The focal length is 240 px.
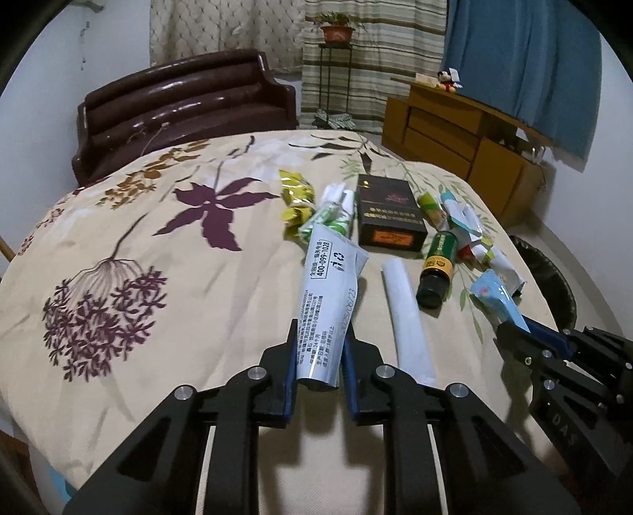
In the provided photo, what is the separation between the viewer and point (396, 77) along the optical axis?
1722 millimetres

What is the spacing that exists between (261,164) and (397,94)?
2342 millimetres

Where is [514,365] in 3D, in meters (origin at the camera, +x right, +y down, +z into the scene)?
(0.137, 0.070, 0.120)

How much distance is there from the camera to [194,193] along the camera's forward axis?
0.798 feet

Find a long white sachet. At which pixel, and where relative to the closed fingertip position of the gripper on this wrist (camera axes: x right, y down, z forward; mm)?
[408,317], offset (54, -3, 9)

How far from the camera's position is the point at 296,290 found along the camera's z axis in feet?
0.534

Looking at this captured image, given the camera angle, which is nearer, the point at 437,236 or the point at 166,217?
the point at 437,236

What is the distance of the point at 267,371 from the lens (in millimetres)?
76

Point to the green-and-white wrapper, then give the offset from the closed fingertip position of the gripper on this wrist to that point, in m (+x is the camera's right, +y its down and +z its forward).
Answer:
(330, 216), offset (0.008, -0.072, 0.051)

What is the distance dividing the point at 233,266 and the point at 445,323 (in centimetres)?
15.7

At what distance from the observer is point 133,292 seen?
148mm

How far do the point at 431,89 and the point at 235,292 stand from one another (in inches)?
69.51

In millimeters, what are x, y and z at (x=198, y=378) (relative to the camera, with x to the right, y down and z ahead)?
(-69, 64, 115)

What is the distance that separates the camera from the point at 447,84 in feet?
3.933

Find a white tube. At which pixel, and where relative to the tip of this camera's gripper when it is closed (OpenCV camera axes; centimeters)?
(330,293), offset (0.5, -2.3, -2.3)

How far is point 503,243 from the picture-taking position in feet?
0.675

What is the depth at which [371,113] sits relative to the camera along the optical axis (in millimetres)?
2060

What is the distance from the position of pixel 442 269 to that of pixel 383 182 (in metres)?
0.116

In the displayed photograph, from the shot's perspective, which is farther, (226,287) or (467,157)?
(467,157)

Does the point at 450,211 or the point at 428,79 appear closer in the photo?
the point at 450,211
